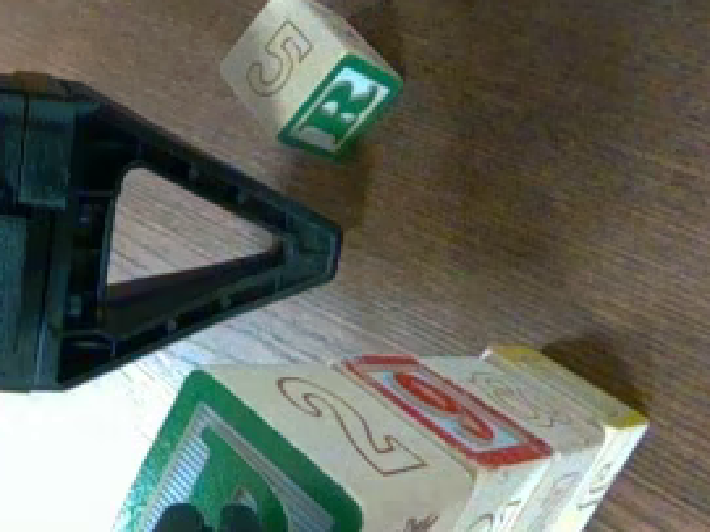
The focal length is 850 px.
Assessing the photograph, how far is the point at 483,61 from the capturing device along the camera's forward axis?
225mm

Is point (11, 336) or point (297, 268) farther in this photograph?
point (297, 268)

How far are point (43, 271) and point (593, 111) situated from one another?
131mm

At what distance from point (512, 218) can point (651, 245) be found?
3.2cm

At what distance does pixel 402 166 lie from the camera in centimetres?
23.4

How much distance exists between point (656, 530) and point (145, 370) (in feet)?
0.51

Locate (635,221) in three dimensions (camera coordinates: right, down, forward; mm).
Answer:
(61, -10, 203)

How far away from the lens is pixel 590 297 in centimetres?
20.6

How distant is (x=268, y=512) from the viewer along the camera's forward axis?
0.339 ft

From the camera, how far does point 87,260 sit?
0.600 ft

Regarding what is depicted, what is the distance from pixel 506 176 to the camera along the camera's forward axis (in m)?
0.22

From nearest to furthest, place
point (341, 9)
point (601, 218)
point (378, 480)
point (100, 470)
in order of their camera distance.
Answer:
point (378, 480) < point (601, 218) < point (341, 9) < point (100, 470)

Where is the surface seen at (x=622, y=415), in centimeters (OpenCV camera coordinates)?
(5.4, 3.1, 19.0)

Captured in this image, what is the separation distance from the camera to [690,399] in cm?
19.4

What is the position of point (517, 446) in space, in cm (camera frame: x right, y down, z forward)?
(2.5, 2.9, 14.3)

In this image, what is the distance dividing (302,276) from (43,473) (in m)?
0.14

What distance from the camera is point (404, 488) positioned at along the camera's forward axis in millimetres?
110

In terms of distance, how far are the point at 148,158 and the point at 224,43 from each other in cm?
10.1

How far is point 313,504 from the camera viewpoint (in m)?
0.10

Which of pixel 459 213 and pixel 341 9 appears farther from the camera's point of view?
pixel 341 9

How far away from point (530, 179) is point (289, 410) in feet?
0.40

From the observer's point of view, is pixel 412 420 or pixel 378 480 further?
pixel 412 420

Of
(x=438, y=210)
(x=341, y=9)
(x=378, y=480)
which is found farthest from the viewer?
(x=341, y=9)
